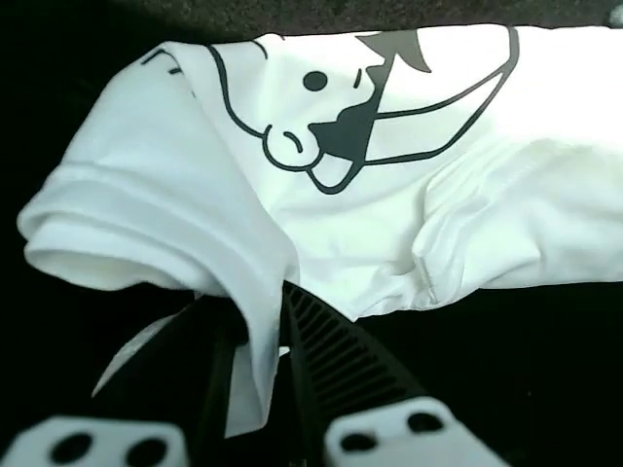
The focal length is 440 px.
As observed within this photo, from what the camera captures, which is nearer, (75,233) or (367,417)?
(367,417)

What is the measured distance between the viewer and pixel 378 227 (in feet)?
0.708

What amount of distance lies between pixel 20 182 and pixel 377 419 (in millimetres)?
187

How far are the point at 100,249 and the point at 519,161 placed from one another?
18.5 centimetres

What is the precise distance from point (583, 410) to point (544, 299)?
0.065 m

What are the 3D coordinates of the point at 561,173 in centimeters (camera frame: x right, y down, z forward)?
(12.3, -2.5, 21.0)

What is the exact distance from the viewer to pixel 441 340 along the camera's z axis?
249mm

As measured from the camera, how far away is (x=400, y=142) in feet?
0.706

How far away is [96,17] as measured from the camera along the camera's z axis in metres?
0.174

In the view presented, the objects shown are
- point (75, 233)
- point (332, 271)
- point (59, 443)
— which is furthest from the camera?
point (332, 271)

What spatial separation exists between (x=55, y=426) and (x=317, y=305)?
75mm

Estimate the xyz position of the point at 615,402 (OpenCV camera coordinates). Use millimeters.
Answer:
(172, 96, 240)

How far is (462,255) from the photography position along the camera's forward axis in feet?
0.696

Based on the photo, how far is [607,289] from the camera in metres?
0.239

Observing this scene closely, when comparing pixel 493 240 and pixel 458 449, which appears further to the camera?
pixel 493 240

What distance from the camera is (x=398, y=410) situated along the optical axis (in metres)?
0.091

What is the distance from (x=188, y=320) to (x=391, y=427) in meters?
0.065

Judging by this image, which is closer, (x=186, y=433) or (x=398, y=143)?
(x=186, y=433)

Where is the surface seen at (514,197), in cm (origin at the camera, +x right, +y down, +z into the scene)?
(10.3, -1.3, 21.3)

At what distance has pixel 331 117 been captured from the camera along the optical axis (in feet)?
0.697

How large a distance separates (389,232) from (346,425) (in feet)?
0.453

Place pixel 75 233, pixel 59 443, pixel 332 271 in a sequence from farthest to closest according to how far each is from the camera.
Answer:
pixel 332 271, pixel 75 233, pixel 59 443

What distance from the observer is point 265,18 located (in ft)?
0.577
